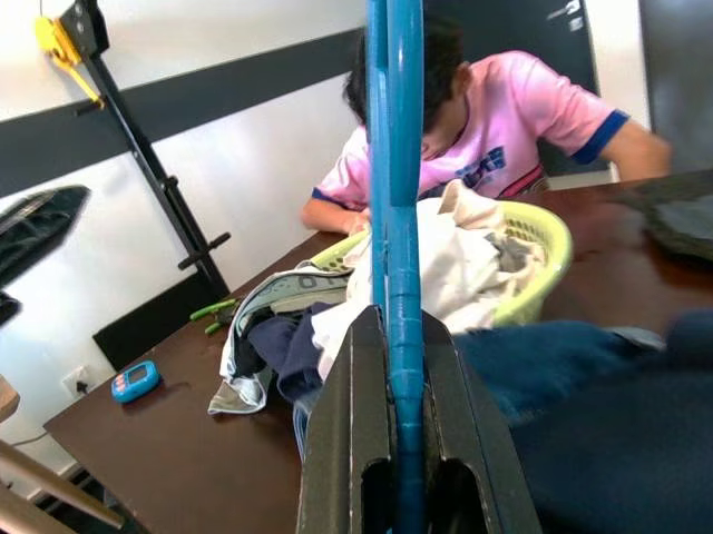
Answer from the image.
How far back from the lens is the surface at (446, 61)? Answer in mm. 725
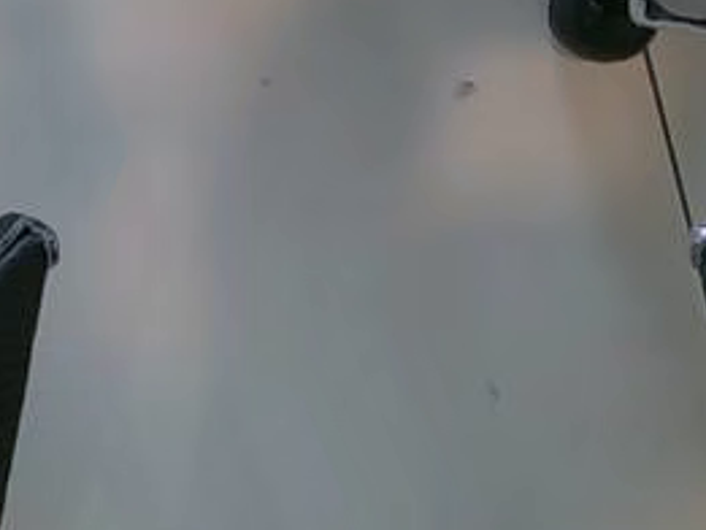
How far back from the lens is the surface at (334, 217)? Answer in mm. 656
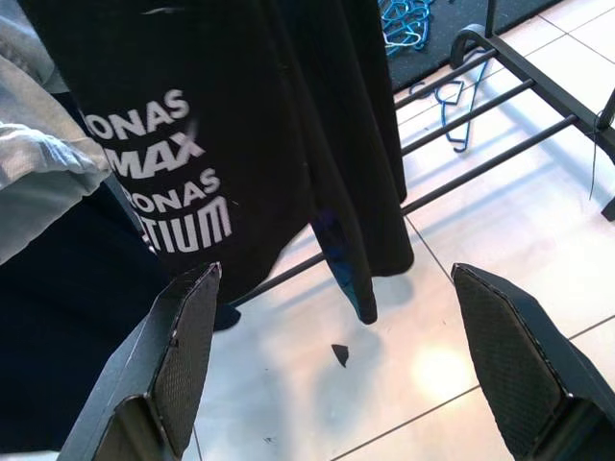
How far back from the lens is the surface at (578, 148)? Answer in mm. 760
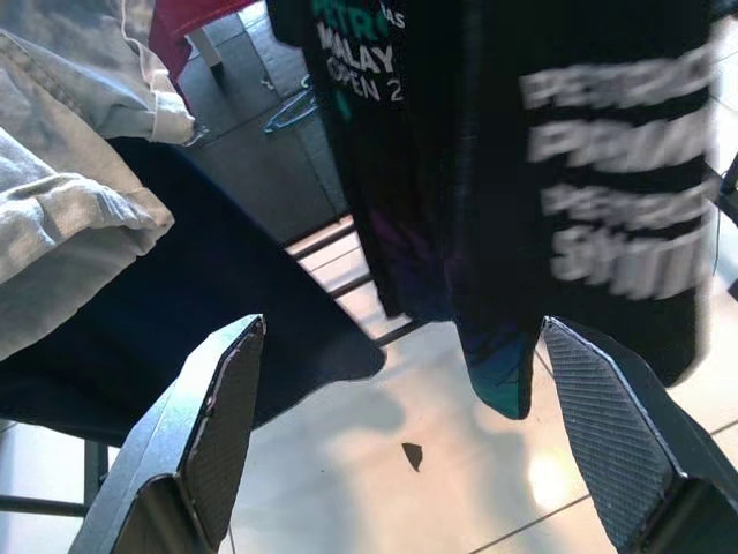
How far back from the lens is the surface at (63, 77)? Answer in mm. 260
